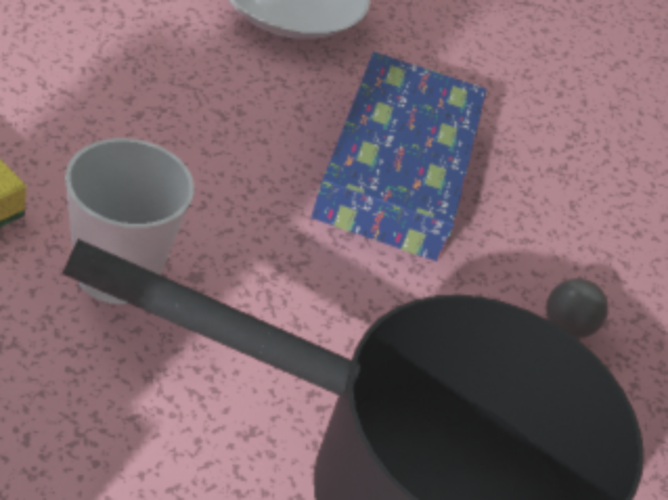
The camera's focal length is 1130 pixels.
Say how far the point at (103,243) is from the point at (664,486). Give it in cm. Answer in a sentence.

My estimate is 39.5 centimeters.

Say how far the point at (277,9) is from the point at (266,314). Give it in cm. Answer in a sentence.

My estimate is 36.1 centimeters.

Say how far the point at (145,383) is from the point at (354,203). Give it in cm. Answer in a sentence.

My estimate is 21.6 centimeters.

Work out how far the point at (103,243) is from the camera's viewpoint. Give it in cm. Answer in a sentence.

It's roughly 69.3 centimeters from the lens.

Work out how far the point at (145,383) is from the camera's viewpoint. Give it in cm. Tell me briefly.

Close to 70.6 centimeters.

Depth of the point at (664,486) from the viewer in cm? Tell me briefly.

Estimated at 75.1 centimeters.

Work out how far the point at (277,9) is from the camera's viewpoint. Give it in cm. Tell me briefly.

Roughly 102.1 centimeters from the viewpoint.

